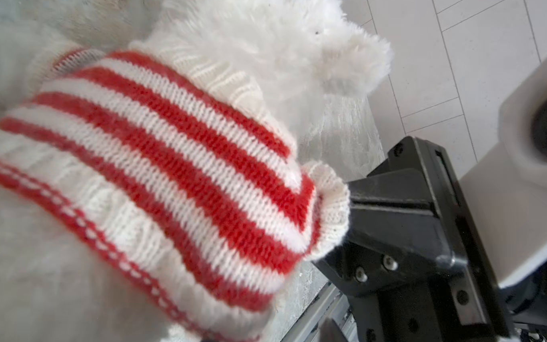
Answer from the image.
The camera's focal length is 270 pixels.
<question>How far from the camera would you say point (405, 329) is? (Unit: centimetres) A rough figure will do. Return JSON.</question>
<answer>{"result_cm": 13}</answer>
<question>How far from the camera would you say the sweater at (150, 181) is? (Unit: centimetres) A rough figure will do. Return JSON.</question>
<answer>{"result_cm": 8}</answer>
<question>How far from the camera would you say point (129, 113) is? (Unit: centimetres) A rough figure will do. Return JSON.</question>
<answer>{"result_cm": 9}</answer>
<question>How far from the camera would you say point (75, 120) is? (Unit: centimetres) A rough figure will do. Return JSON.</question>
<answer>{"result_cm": 8}</answer>
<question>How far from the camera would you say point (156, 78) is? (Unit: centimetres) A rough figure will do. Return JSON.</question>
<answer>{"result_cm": 9}</answer>
